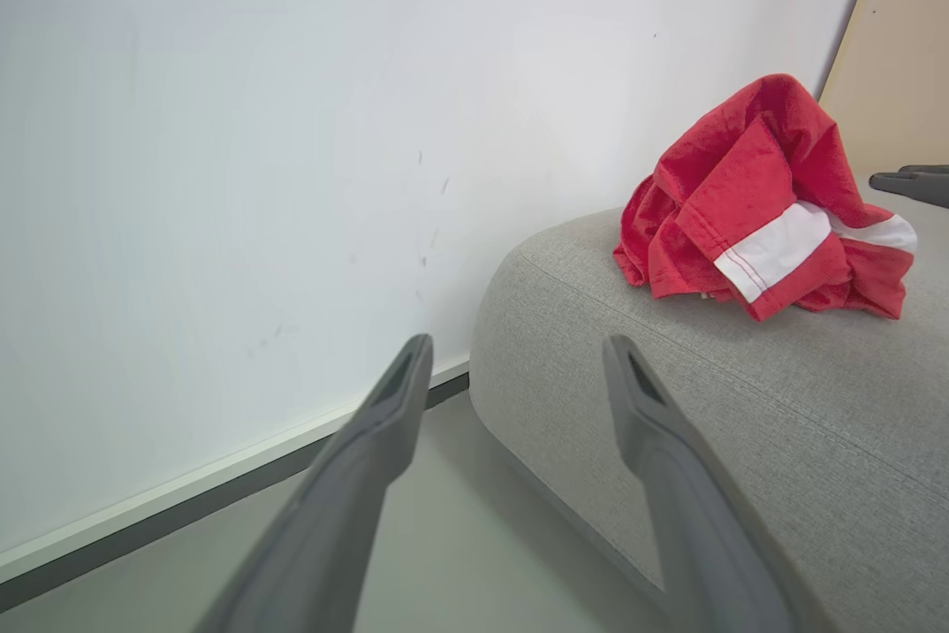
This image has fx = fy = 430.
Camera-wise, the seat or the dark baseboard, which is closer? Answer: the seat
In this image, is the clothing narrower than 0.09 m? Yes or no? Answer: no
